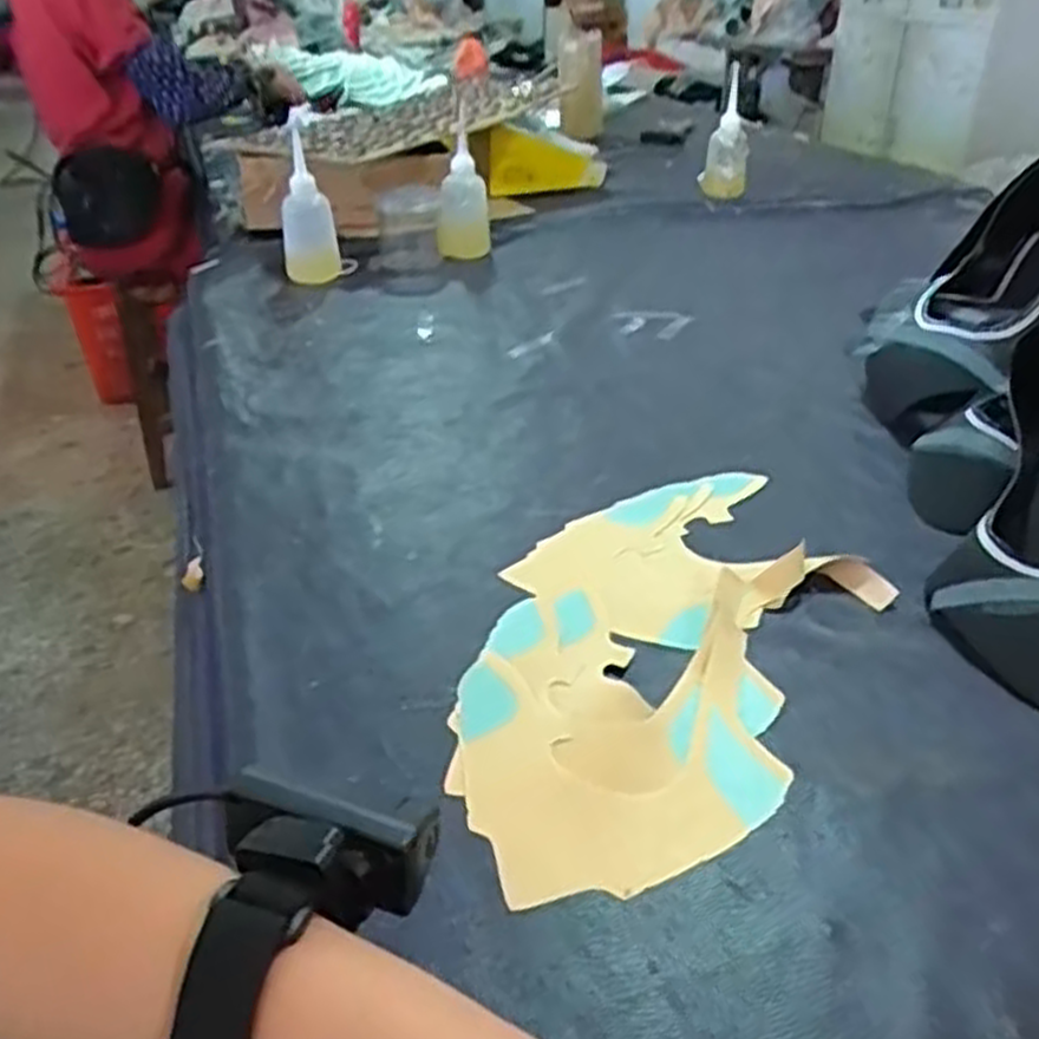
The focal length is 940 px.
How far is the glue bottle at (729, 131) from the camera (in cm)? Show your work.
Opposite edges: (733, 62), (720, 199)
Real span ≈ 21.1 cm
Span in the image = √((733 − 720)² + (199 − 62)²) = 138 px
Depth = focal length × real span ÷ span in the image = 940 × 21.1 ÷ 138 = 143.7 cm
